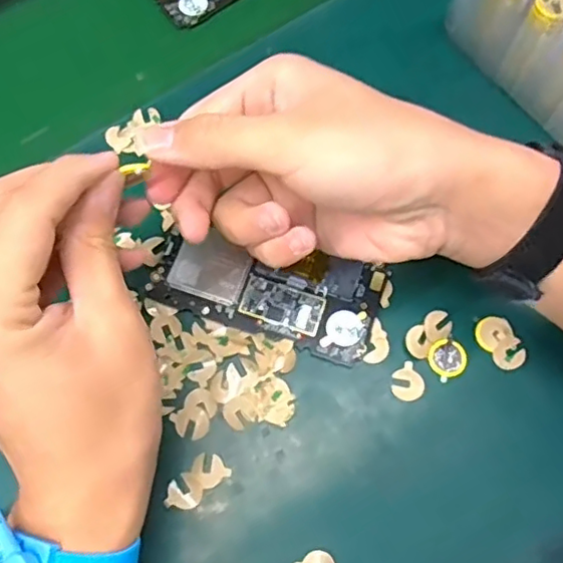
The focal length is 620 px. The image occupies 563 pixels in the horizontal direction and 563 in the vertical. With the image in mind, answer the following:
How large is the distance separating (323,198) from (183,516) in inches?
6.89

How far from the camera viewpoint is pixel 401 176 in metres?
0.242

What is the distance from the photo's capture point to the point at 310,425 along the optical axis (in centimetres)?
32.4

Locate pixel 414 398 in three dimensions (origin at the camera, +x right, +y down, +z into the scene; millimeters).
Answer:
(71, 63, 329)

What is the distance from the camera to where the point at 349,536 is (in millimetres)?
307

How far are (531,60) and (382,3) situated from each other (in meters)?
0.110

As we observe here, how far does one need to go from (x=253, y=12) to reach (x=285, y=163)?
24.0 cm

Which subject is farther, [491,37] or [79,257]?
[491,37]

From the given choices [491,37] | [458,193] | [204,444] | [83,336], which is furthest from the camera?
[491,37]

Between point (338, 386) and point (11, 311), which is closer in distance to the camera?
point (11, 311)

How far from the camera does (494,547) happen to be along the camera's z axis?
306 mm

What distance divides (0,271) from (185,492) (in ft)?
0.524

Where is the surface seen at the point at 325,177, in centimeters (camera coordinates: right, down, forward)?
(1.8, -4.1, 24.7)

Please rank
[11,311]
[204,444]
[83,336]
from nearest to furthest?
[11,311] → [83,336] → [204,444]

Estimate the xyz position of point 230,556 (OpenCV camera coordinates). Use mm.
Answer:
(-25, 136, 303)

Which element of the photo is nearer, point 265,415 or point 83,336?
point 83,336

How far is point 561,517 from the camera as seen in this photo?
0.313m

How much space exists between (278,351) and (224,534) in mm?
97

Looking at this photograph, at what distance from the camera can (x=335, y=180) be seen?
9.70 inches

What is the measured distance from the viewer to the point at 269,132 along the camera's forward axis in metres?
0.245

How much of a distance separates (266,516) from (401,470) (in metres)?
0.074

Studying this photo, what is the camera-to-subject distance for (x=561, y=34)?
34.5 cm

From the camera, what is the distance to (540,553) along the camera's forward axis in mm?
305
